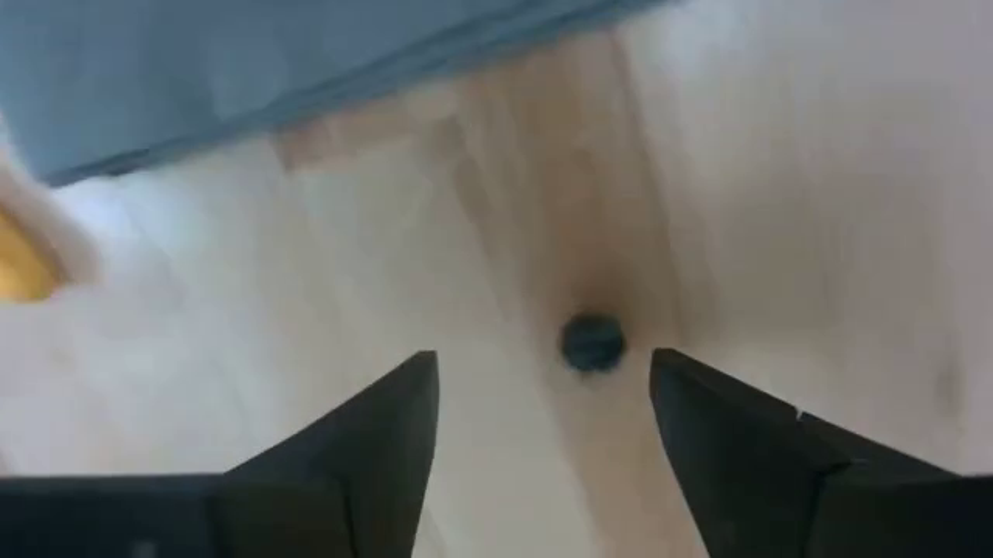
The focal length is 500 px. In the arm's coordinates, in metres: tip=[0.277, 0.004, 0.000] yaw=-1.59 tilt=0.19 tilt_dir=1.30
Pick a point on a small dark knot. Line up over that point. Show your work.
Small dark knot: pixel (590, 341)
Going straight down, the gripper lands at: (552, 341)
Error right in the image ≈ 0.009 m
Error up in the image ≈ 0.000 m
Image right, in the arm's axes = (cos(yaw), sin(yaw)) = (cos(-1.59), sin(-1.59)) = (-0.019, -1.000)
Image up, in the arm's axes = (-sin(yaw), cos(yaw)) = (1.000, -0.019)
Move = error right · image right + error up · image up = 0.009 · (-0.019, -1.000) + 0.000 · (1.000, -0.019) = (0.000, -0.009) m
Goal = tip + move = (0.277, 0.004) + (0.000, -0.009) = (0.277, -0.005) m
Length of the move = √(0.000² + (-0.009)²) = 0.009 m
Already lined up (within 0.02 m)? 0.009 < 0.02, so yes
